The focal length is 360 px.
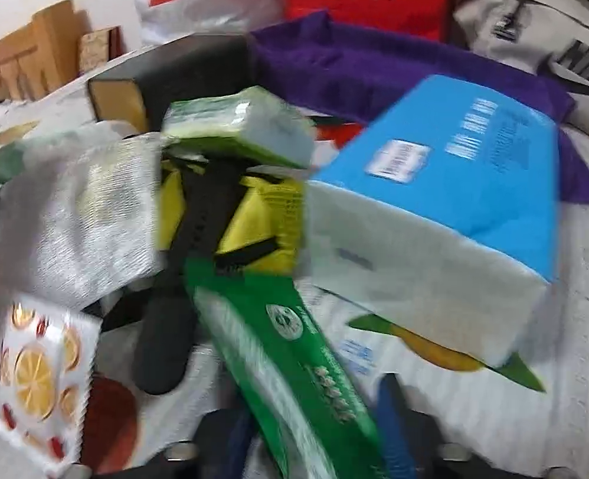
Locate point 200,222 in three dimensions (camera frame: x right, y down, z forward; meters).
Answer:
(-0.039, -0.007, 0.146)

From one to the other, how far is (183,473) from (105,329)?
0.10 m

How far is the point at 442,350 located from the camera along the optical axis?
12.9 cm

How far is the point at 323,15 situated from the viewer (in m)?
0.42

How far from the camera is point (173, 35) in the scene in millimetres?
500

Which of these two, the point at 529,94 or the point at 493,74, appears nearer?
the point at 529,94

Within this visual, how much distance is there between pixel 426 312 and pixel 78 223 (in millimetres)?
137

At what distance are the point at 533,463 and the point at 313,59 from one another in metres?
0.40

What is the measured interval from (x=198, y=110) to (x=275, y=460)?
164 mm

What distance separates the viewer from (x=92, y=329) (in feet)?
0.34

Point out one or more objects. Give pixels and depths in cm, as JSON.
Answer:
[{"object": "blue tissue pack", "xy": [435, 196], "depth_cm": 10.9}, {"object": "green packet", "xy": [306, 397], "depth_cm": 10.3}, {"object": "black strap", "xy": [205, 209], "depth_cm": 15.2}]

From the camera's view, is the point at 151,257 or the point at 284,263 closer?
the point at 151,257

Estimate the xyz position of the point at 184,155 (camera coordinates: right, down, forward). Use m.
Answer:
(-0.060, -0.047, 0.189)

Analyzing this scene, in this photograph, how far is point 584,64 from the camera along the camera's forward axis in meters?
0.27

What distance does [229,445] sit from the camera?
7.7cm

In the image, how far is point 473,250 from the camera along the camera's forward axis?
0.323 feet

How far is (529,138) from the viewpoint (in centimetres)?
14.1

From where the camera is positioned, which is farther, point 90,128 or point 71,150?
point 90,128
